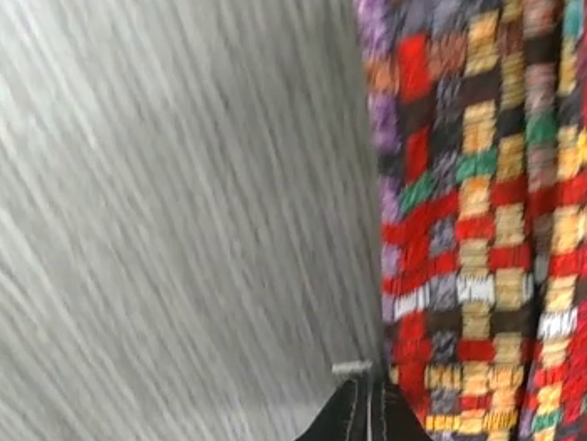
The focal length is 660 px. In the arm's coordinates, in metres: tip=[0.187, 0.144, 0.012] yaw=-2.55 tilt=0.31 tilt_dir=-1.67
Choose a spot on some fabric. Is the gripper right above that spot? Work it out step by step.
Fabric: pixel (545, 51)
Going straight down, the gripper lands at: (365, 393)
Error right in the image: about 0.026 m
Error up in the image: about 0.076 m
Image right, in the arm's axes = (cos(yaw), sin(yaw)) = (cos(-2.55), sin(-2.55)) = (-0.830, -0.558)
Image up, in the arm's axes = (-sin(yaw), cos(yaw)) = (0.558, -0.830)
Move = error right * image right + error up * image up = 0.026 * (-0.830, -0.558) + 0.076 * (0.558, -0.830) = (0.021, -0.078) m
Goal = tip + move = (0.187, 0.144) + (0.021, -0.078) = (0.208, 0.066) m
Distance to move = sqrt(0.021^2 + (-0.078)^2) = 0.081 m
Lined up (within 0.02 m)? 0.081 >= 0.02, so no
